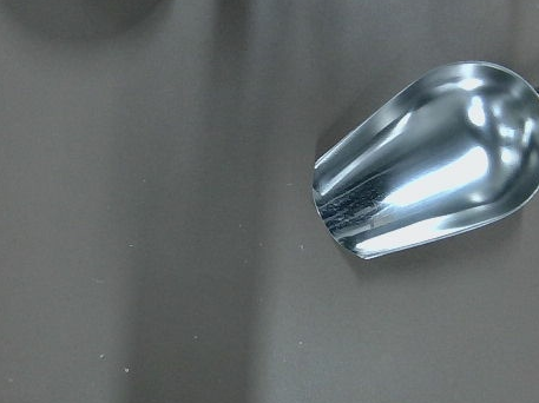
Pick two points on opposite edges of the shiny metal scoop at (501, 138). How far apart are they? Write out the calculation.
Real size ≈ 9.0 cm
Edge pixels: (479, 61), (522, 206)
Size in pixels = √((522 − 479)² + (206 − 61)²) = 151 px
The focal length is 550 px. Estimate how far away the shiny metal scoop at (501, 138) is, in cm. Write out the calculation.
Distance = focal length × real size / size in pixels = 550 × 9.0 / 151 = 32.8 cm
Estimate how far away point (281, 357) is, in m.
0.361
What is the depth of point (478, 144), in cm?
33.8
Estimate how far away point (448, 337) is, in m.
0.356
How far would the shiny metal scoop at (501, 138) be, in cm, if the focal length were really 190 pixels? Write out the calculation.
Distance = focal length × real size / size in pixels = 190 × 9.0 / 151 = 11.3 cm
